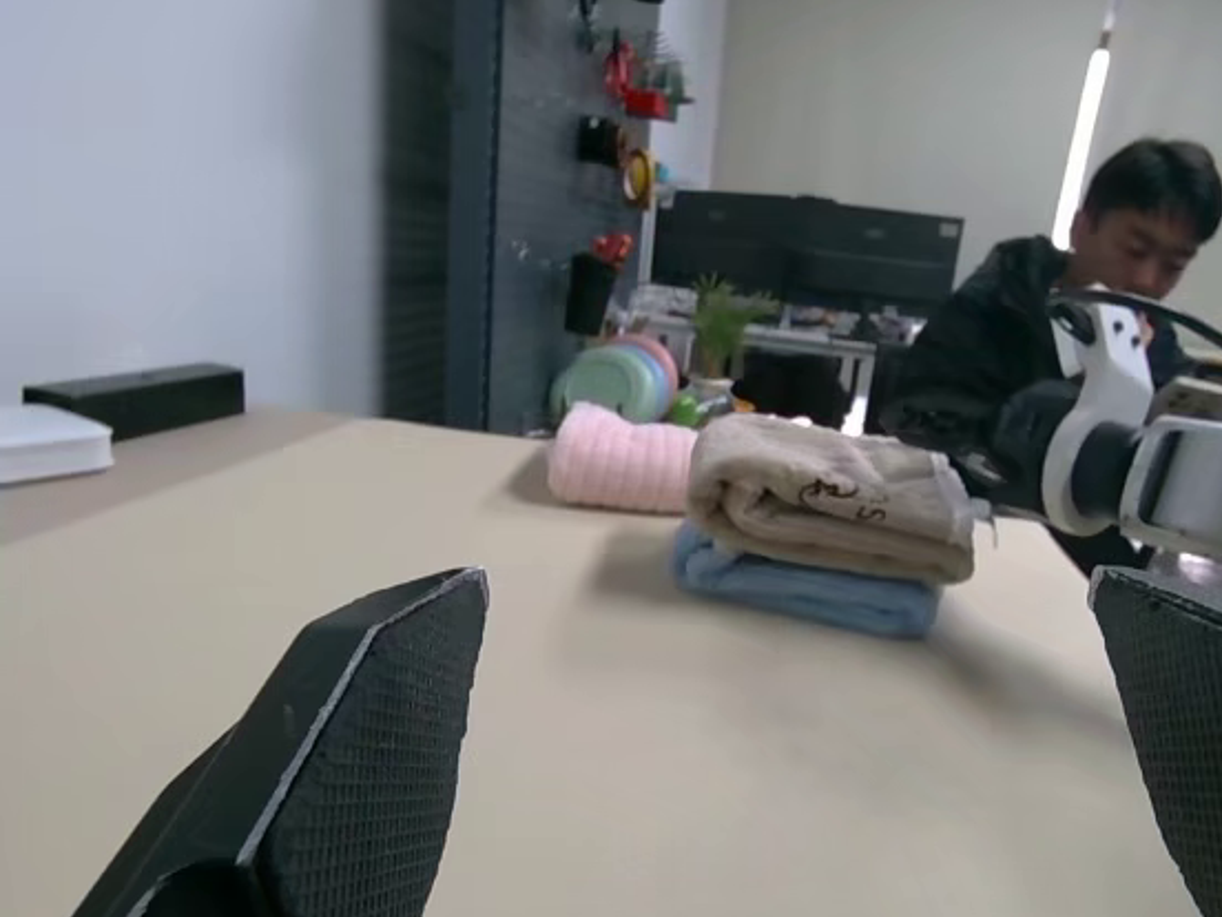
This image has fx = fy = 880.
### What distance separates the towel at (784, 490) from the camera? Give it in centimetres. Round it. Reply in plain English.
From the lens, the towel at (784, 490) is about 44cm away.

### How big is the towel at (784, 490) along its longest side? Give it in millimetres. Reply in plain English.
Taking its longest dimension, the towel at (784, 490) measures about 144mm.

